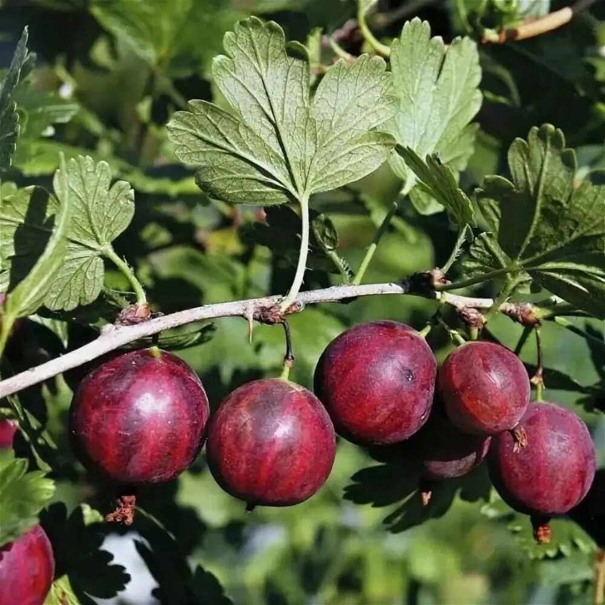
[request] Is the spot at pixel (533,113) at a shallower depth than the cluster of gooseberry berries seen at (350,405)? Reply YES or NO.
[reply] NO
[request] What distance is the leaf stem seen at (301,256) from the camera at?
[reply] 22.0 cm
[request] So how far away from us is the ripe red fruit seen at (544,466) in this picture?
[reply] 22.1 cm
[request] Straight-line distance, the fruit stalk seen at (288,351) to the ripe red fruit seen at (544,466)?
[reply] 4.5 cm
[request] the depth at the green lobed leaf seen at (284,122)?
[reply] 21.9 cm
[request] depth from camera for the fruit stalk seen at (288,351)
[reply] 21.8 cm
